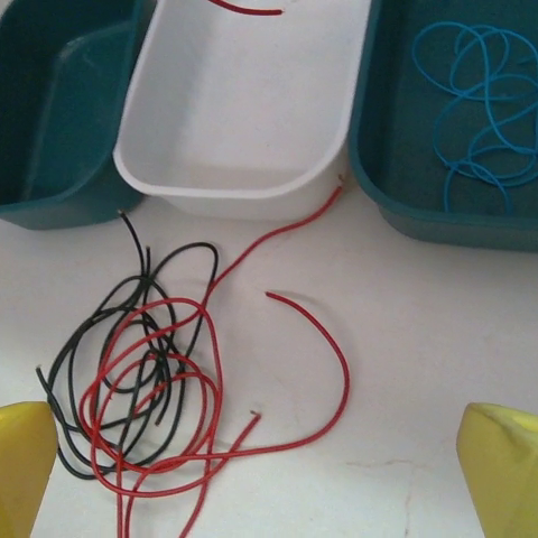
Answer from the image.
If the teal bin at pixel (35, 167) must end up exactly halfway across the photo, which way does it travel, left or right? Right
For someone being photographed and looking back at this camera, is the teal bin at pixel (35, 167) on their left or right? Right
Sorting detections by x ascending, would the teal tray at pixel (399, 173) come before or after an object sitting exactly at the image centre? After
